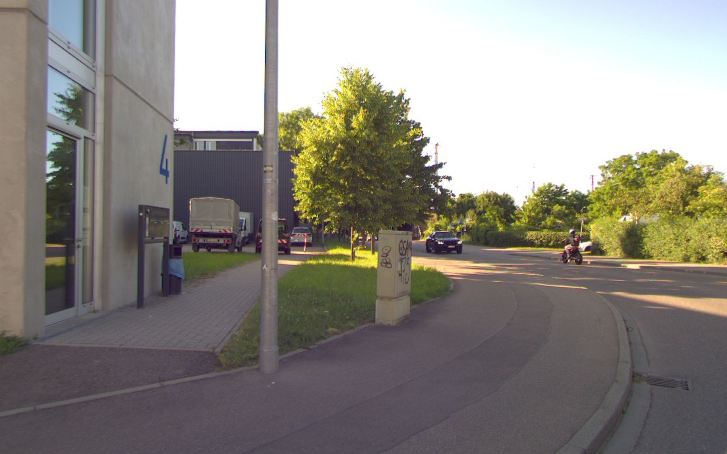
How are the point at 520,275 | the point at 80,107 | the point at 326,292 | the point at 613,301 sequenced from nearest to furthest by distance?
the point at 80,107 < the point at 326,292 < the point at 613,301 < the point at 520,275

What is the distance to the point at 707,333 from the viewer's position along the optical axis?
8162 millimetres

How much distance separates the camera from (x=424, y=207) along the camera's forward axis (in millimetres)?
23515

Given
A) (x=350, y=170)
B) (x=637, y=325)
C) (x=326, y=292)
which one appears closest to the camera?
(x=637, y=325)

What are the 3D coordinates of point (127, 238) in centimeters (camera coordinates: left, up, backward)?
(390, -18, -793)

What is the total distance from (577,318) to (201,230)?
61.2 feet

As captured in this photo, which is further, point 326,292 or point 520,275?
point 520,275

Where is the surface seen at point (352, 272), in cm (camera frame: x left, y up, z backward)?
(35, -123, -1425)

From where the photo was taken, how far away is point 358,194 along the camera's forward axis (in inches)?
723

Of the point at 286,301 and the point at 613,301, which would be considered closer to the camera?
the point at 286,301

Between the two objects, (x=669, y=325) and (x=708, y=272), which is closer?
(x=669, y=325)

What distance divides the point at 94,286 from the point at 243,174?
1437 inches

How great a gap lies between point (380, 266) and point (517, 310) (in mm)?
3064

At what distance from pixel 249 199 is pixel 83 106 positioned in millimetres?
36076

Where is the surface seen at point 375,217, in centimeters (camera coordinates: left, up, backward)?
(-42, 32, -1889)

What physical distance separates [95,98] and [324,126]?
13.4m

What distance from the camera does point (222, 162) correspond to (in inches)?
1675

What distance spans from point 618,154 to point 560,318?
273ft

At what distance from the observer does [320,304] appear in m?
7.58

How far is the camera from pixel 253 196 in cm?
4280

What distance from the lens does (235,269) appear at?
1495 cm

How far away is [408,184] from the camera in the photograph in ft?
66.6

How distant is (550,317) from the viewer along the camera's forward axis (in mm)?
8697
